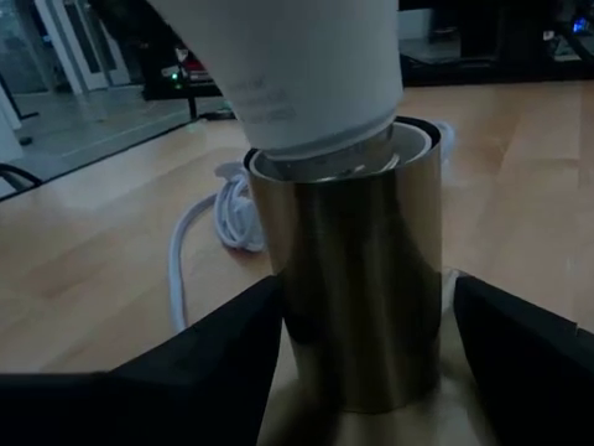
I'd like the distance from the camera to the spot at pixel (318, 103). The distance between the lens and the spot at pixel (318, 103) is 6.9 centimeters.
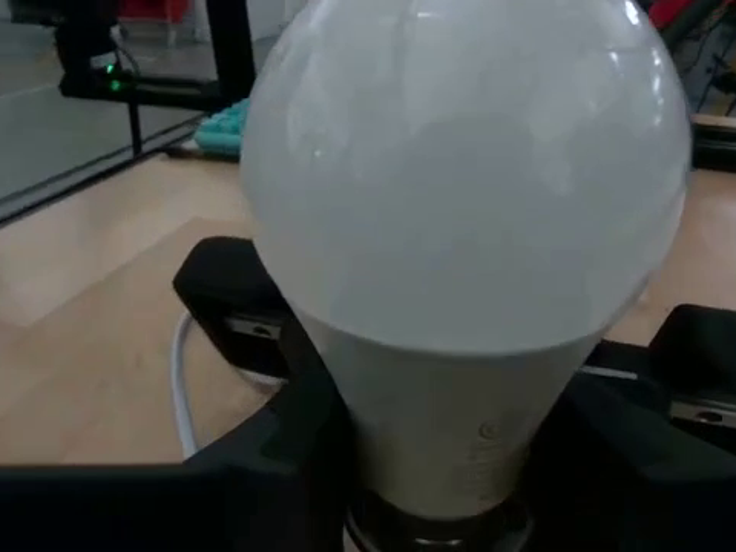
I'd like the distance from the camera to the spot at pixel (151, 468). The distance between the lens and the spot at pixel (151, 468) is 3.7 centimeters.
